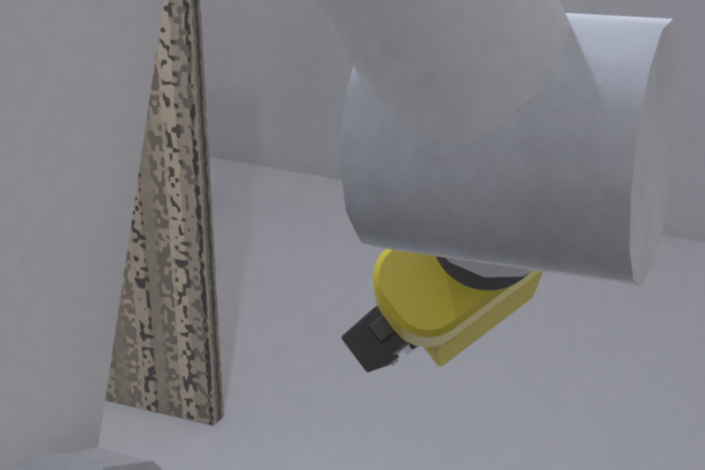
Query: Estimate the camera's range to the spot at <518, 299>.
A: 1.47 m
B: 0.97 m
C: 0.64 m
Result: C: 0.64 m
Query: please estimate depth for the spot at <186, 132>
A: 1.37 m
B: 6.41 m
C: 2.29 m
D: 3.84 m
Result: C: 2.29 m
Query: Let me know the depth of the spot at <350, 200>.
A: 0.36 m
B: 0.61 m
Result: A: 0.36 m
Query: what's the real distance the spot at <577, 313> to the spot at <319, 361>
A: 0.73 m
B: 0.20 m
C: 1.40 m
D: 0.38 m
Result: A: 0.73 m
